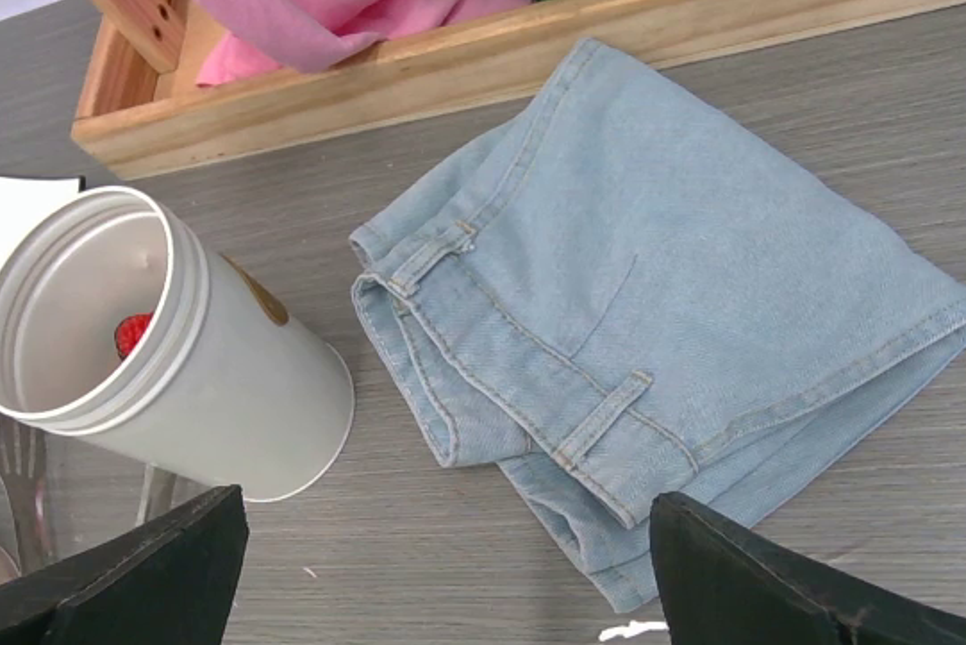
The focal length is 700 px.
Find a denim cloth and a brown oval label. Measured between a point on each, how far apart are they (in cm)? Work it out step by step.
Denim cloth: pixel (620, 306), depth ≈ 35.1 cm
Brown oval label: pixel (268, 301), depth ≈ 33.8 cm
Offset across the image ≈ 17.3 cm
Depth offset = 35.1 − 33.8 = 1.3 cm
Distance = √(offset across the image² + depth offset²) = √(17.3² + 1.3²) = 17.3 cm
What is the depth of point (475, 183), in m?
0.388
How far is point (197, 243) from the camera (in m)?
0.291
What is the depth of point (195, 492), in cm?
42.1
